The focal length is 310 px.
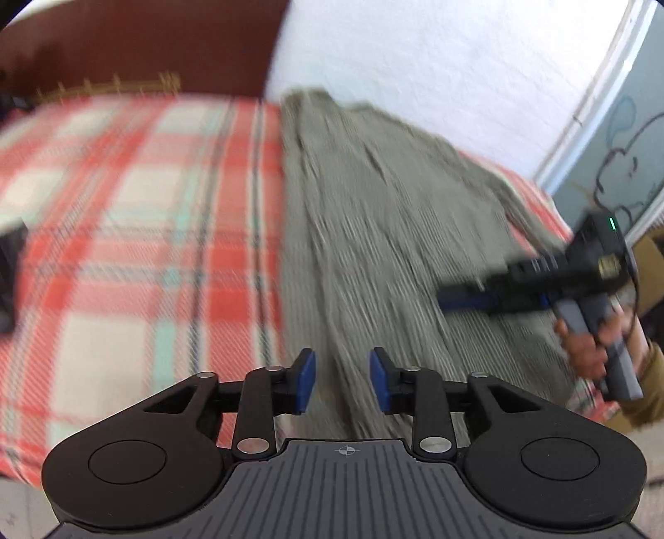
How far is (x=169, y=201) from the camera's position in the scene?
0.260 meters

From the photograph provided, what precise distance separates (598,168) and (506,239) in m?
0.706

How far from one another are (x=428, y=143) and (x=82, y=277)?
0.545 metres

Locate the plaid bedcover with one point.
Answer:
[125, 232]

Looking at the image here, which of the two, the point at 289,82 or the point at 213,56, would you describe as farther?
the point at 289,82

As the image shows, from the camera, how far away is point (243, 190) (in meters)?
0.301

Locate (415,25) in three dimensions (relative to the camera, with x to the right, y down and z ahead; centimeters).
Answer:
(13.4, -46.8, 41.7)

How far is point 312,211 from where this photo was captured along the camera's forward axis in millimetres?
286

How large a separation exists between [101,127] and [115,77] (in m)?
0.162

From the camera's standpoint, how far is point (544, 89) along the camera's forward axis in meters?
0.520

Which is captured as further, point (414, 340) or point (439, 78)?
point (439, 78)

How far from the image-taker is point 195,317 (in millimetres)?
197

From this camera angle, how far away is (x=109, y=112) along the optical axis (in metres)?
0.333

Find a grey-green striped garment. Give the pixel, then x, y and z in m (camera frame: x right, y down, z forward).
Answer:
(374,232), at (0.030, -0.044, 0.295)

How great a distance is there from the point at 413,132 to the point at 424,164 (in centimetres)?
10.4

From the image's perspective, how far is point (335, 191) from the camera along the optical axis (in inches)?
12.49

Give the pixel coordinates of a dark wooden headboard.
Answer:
[137, 46]

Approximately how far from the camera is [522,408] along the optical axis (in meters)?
0.068

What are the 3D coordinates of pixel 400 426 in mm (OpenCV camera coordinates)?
(36, 92, 175)

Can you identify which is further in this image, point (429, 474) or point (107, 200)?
point (107, 200)
